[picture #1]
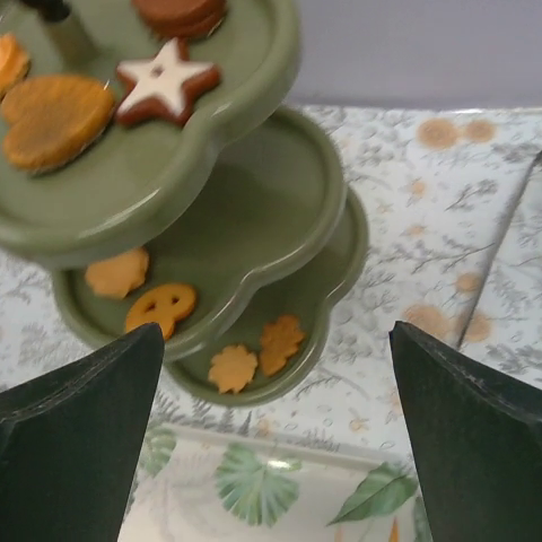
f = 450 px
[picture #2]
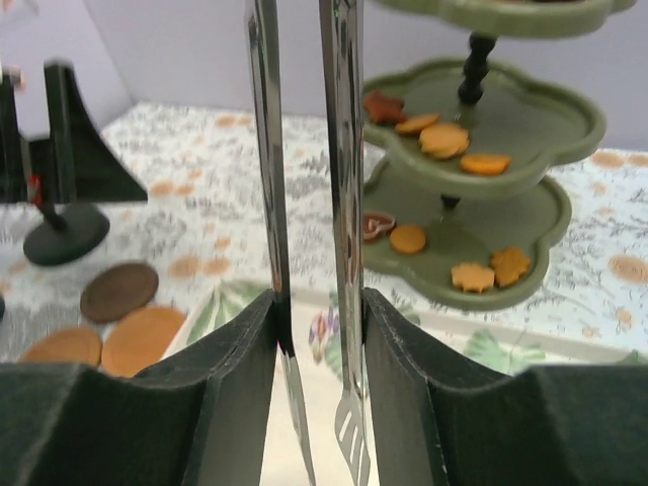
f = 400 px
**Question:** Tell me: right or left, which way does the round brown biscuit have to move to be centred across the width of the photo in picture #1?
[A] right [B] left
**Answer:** A

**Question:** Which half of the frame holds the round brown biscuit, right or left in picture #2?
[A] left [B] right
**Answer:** A

